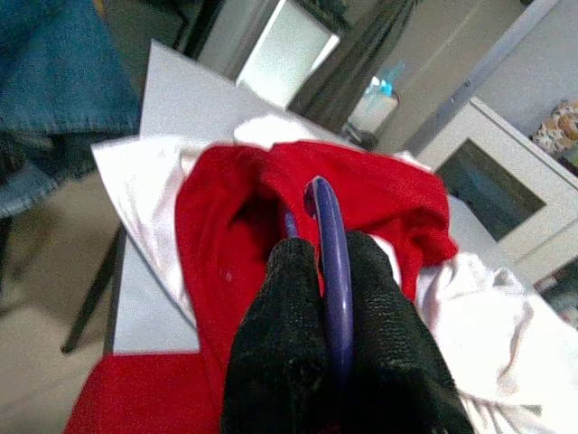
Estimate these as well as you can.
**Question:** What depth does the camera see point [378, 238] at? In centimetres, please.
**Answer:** Roughly 28.1 centimetres.

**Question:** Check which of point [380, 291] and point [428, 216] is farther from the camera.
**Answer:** Point [428, 216] is further.

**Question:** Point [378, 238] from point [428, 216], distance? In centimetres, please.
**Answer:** Looks like 4.0 centimetres.

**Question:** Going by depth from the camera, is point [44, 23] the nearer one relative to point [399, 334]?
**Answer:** Nope.

